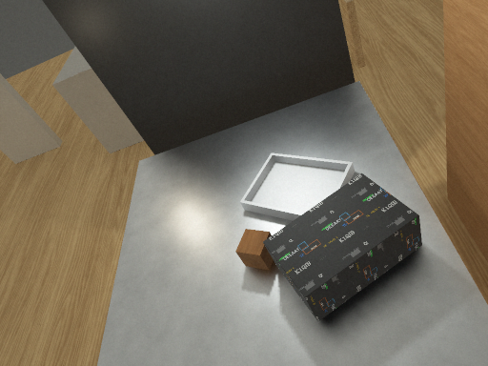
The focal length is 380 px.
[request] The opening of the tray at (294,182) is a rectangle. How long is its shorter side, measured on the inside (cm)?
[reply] 15.9 cm
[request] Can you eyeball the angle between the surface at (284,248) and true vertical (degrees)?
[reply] 90 degrees
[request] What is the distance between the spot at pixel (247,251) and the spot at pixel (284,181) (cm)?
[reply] 24.6 cm
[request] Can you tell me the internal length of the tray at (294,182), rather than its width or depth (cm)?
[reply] 21.2 cm
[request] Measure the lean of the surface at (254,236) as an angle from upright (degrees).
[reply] 90 degrees
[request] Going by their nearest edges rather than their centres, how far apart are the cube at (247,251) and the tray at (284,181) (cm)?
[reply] 7.5 cm
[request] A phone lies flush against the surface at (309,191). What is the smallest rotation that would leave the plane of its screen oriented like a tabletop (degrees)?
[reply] 0 degrees
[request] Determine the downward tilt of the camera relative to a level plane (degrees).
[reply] 41 degrees
